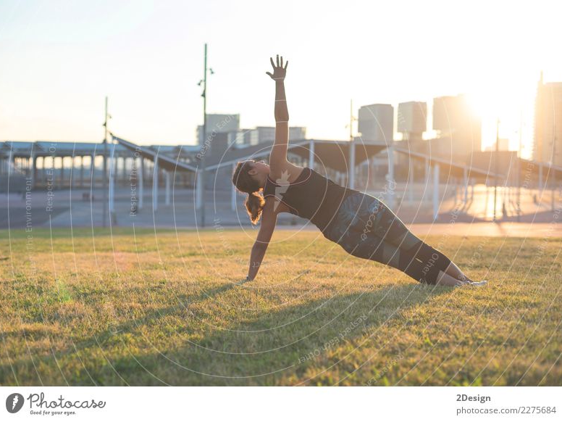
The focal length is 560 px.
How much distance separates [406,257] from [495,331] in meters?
2.12

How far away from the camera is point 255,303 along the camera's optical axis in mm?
5953

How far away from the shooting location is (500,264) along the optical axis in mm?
9305

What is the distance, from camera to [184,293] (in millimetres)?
6672

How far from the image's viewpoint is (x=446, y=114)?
1042 centimetres

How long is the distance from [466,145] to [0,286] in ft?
39.9

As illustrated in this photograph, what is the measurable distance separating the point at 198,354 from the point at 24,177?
75.0 meters

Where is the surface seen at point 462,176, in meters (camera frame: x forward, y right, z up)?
(56.28, 18.18, 3.45)

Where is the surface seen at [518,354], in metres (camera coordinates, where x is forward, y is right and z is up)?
(4.03, 1.70, -1.03)

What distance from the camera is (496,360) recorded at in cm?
395

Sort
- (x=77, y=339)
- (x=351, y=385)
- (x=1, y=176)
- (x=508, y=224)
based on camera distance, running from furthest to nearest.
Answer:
(x=1, y=176), (x=508, y=224), (x=77, y=339), (x=351, y=385)

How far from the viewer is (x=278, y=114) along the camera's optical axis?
5.72m

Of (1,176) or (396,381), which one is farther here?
(1,176)

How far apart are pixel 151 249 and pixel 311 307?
28.8ft

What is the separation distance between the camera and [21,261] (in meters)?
10.5

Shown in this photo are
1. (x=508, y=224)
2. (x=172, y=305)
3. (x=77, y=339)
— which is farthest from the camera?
(x=508, y=224)

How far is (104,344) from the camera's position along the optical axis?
4496mm

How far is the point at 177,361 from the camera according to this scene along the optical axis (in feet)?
13.5

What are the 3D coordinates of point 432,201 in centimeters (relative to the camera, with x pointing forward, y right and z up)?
(5534, 1488, 96)

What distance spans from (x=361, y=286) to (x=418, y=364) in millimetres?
3103

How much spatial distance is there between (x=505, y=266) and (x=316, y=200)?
13.7 feet

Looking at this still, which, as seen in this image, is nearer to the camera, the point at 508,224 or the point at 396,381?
the point at 396,381
